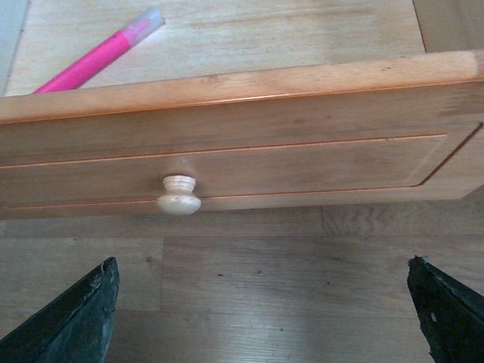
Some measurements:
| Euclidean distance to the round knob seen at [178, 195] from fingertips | 10 cm. |
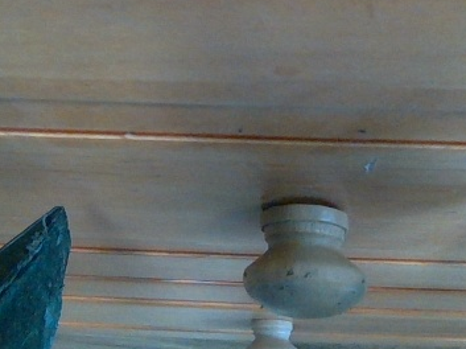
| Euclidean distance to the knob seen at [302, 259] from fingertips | 1 cm. |
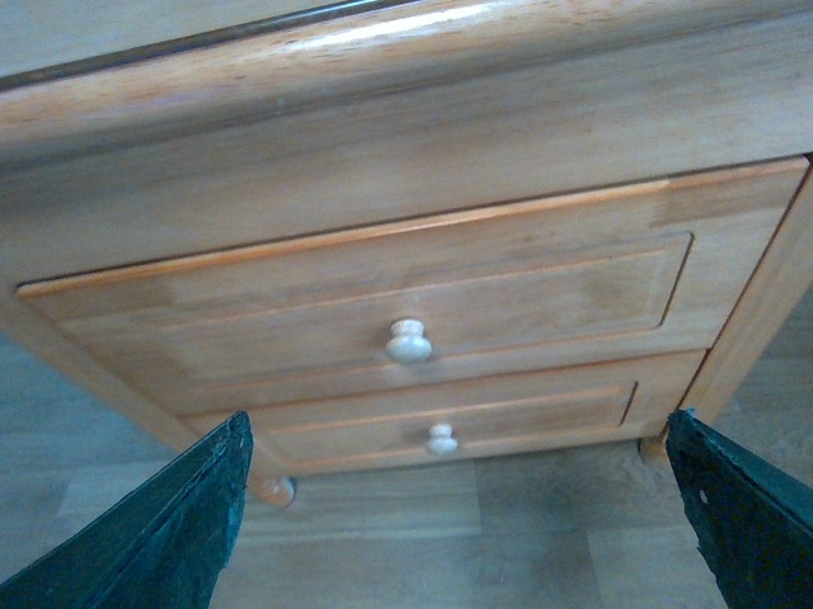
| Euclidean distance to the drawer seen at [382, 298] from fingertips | 16 cm. |
